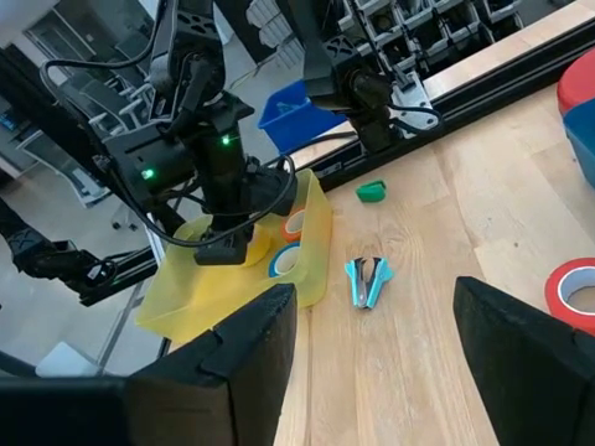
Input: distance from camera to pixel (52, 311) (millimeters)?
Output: 3148mm
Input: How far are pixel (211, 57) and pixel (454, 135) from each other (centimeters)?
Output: 32.7cm
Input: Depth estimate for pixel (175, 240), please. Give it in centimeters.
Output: 47.5cm
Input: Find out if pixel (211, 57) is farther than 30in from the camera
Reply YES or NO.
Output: NO
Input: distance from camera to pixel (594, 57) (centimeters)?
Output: 42.5cm
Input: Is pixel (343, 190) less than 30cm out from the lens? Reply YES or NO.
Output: NO
